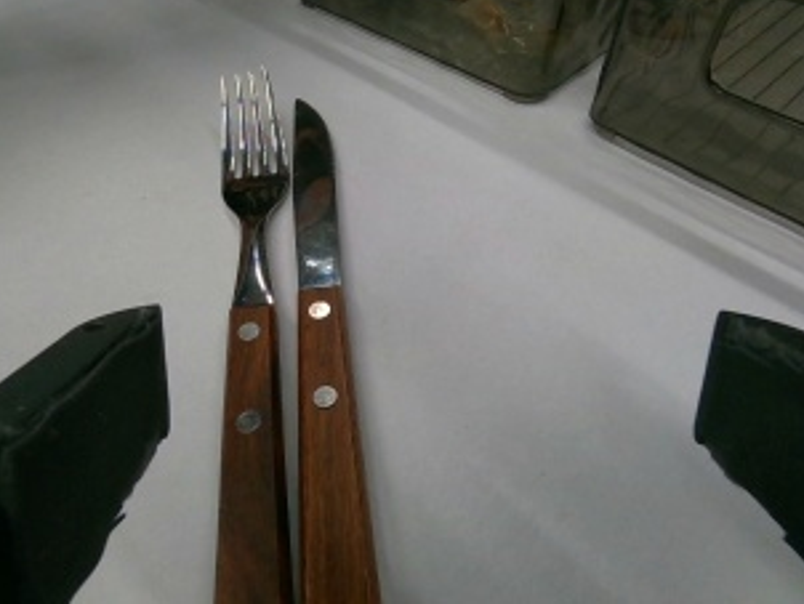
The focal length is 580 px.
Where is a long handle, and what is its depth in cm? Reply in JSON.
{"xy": [254, 546], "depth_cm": 11.9}
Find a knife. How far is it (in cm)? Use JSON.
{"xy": [339, 554], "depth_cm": 11.7}
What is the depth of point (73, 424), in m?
0.061
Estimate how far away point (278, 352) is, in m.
0.155
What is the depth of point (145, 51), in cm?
27.6
